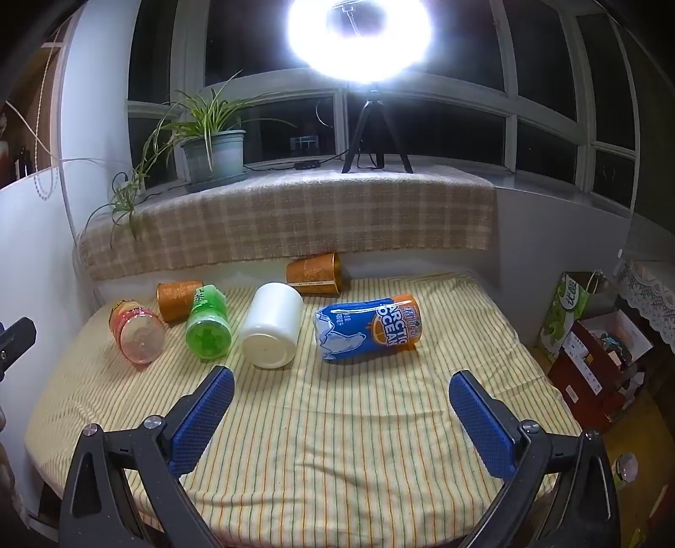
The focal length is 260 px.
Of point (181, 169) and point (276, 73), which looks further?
point (181, 169)

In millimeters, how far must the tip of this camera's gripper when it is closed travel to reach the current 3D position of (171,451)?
91

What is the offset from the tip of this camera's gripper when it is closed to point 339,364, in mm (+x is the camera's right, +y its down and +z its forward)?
(-2, 50, 176)

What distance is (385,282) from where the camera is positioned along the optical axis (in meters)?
0.452

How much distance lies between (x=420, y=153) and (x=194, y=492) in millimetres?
1303

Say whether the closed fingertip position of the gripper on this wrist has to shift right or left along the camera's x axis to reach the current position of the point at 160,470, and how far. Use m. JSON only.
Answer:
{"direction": "left", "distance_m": 0.047}

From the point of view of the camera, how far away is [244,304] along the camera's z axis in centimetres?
42.1

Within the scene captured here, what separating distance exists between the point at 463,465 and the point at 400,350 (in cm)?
16.7

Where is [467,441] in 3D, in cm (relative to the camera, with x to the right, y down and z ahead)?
(12.2, 14.3, 19.6)

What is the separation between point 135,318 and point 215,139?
36.1cm

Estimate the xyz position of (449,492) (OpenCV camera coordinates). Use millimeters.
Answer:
(93, 171, 157)

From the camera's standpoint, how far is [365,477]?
182mm

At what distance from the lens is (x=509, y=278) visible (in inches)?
19.40

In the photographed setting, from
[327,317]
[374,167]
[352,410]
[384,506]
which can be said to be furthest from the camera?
[374,167]

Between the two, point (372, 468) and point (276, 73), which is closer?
point (372, 468)

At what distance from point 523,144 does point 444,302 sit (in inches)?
49.79

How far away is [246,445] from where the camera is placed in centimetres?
21.0

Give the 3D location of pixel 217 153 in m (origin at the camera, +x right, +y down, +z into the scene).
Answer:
(-0.244, -0.276, 0.419)

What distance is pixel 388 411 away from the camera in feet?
0.791

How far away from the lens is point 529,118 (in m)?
0.853

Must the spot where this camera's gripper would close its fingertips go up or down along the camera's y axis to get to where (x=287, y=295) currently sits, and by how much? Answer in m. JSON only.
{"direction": "up", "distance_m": 0.032}

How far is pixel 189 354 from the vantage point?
0.319 meters

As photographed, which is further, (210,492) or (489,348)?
(489,348)

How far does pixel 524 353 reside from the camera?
28.2cm

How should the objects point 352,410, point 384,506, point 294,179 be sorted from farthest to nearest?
point 294,179, point 352,410, point 384,506

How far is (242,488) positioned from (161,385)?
0.185m

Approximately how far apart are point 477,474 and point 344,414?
14.7 cm
